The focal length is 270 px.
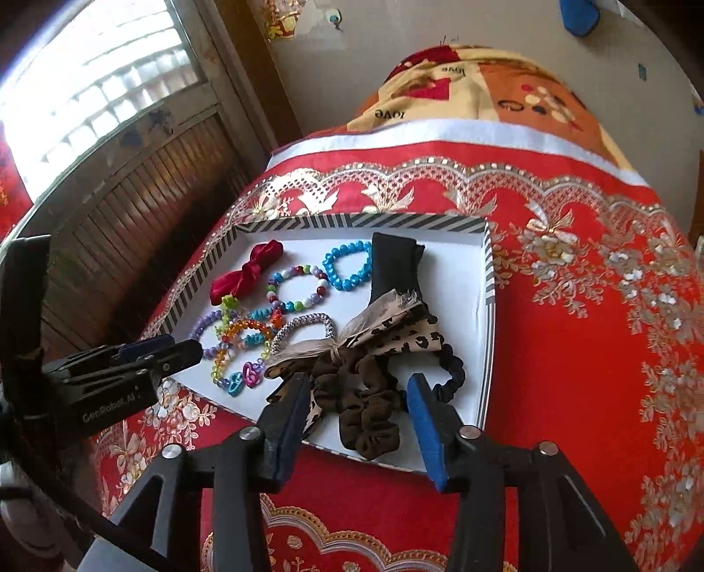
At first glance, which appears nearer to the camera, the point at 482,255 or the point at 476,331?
the point at 476,331

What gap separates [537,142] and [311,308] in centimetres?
38.4

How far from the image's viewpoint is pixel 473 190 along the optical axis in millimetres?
292

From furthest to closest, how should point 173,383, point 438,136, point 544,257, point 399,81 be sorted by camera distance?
1. point 399,81
2. point 438,136
3. point 173,383
4. point 544,257

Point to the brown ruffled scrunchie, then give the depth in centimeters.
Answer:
(364,413), 16.1 centimeters

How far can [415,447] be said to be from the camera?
0.537 ft

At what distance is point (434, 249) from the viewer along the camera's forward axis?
0.266 meters

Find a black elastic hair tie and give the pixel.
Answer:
(452, 370)

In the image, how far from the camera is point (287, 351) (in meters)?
0.206

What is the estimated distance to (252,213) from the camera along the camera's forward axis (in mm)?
427

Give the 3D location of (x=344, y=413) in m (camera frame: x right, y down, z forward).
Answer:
(-0.007, 0.067, 0.172)

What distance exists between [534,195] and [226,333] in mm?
394

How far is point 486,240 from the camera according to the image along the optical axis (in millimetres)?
226

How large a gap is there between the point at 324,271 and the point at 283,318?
0.068m

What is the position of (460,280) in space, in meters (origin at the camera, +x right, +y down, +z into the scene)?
(0.098, -0.030, 0.236)

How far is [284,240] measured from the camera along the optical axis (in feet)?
1.118

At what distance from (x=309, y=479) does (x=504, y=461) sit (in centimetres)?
15.0

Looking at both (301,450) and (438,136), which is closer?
(301,450)

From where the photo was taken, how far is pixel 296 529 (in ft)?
0.478
